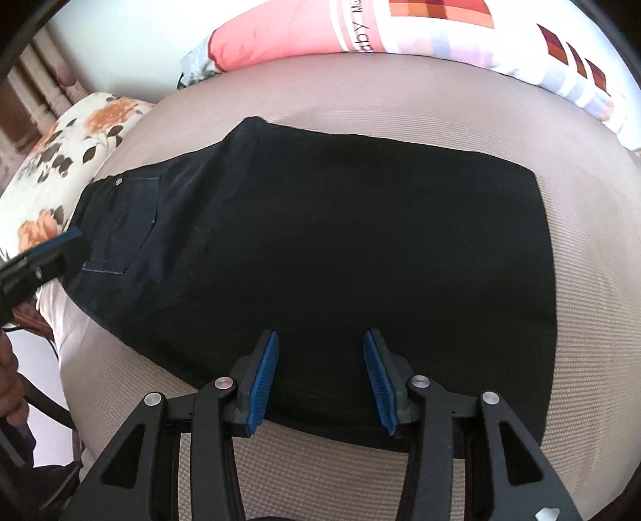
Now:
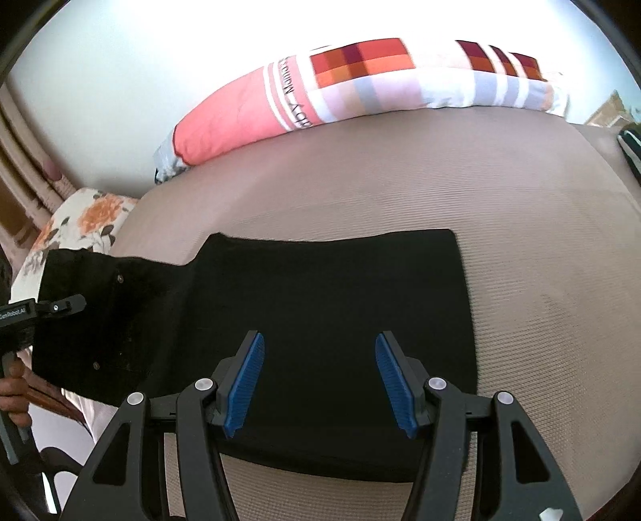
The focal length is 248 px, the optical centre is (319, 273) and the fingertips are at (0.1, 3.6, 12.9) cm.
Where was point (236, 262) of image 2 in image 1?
[275, 149]
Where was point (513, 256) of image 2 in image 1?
[581, 221]
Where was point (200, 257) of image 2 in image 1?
[229, 140]
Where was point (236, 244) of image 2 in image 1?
[276, 131]
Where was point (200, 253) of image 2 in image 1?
[229, 136]
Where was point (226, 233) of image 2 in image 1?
[264, 118]
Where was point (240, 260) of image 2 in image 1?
[280, 147]
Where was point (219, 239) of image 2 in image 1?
[255, 123]
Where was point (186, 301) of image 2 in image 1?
[205, 188]
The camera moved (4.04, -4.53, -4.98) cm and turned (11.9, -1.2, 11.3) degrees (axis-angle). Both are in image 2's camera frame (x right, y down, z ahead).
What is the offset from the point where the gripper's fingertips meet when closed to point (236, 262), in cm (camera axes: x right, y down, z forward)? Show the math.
Same point in image 1: (275, 149)
Lens distortion: too large to triangulate
Depth by eye: about 26.9 cm
Right of the camera: about -9.3 cm
Down from the camera: about -1.2 cm
Offset = (right, down, depth) - fingertips = (-9.3, -1.2, 26.9) - (0.1, 3.6, 12.9) = (-9.4, -4.8, 14.0) cm
If I closed now, would that point be between the fingertips? no
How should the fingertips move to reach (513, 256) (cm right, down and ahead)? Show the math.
Same point in image 1: (581, 221)
Lens distortion: too large to triangulate
Depth by eye: about 17.6 cm
Right of the camera: about 17.8 cm
Down from the camera: about -1.5 cm
Offset = (right, down, depth) - fingertips = (17.8, -1.5, 17.6) - (0.1, 3.6, 12.9) = (17.7, -5.1, 4.7) cm
If I closed now, would that point be between the fingertips? no
